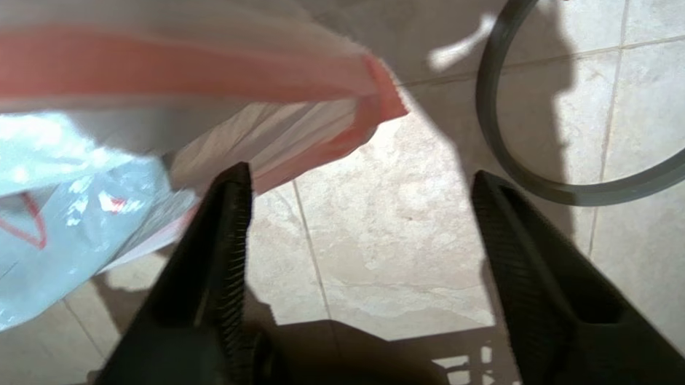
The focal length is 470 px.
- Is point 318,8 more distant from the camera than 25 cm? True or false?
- true
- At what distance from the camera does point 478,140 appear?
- 44.6 cm
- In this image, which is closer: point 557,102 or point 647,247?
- point 557,102
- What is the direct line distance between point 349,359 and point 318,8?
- 43.6 cm
